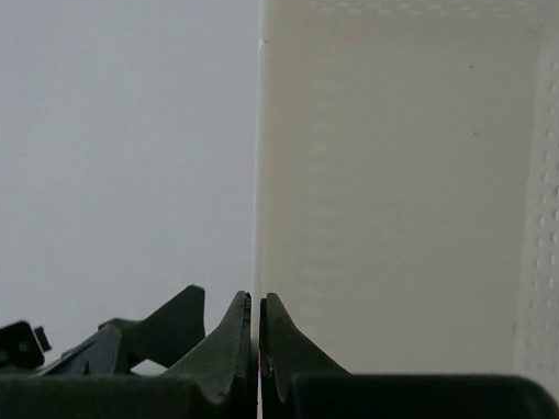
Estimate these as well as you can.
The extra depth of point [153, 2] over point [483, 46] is 0.366 meters.
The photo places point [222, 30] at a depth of 0.569 meters.
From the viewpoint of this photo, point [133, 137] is 0.568 meters away.
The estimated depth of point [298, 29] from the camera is 0.183 meters.
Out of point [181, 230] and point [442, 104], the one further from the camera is point [181, 230].
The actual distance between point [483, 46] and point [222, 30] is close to 0.444 meters.
